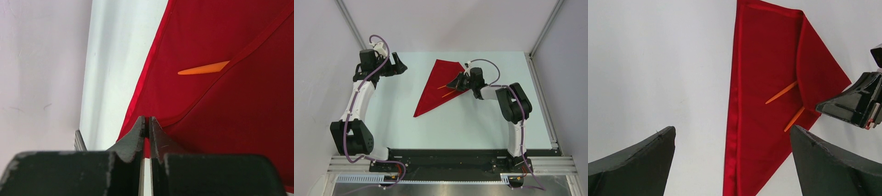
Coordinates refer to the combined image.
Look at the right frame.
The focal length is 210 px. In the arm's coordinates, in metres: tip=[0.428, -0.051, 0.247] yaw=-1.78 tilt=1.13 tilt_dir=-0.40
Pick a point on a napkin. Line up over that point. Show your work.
Napkin: pixel (762, 83)
Spot straight below the gripper: (684, 142)
Error right in the picture ≈ 0.157 m
Error up in the picture ≈ 0.124 m
Picture right, in the arm's axes = (cos(yaw), sin(yaw)) = (cos(-1.78), sin(-1.78)) = (-0.208, -0.978)
Picture up, in the arm's axes = (-sin(yaw), cos(yaw)) = (0.978, -0.208)
Move = error right × picture right + error up × picture up = 0.157 × (-0.208, -0.978) + 0.124 × (0.978, -0.208) = (0.089, -0.179) m
Goal = tip + move = (0.428, -0.051) + (0.089, -0.179) = (0.517, -0.230) m
Length of the move = √(0.089² + (-0.179)²) = 0.200 m
Lined up already (within 0.02 m)? 0.200 ≥ 0.02, so no
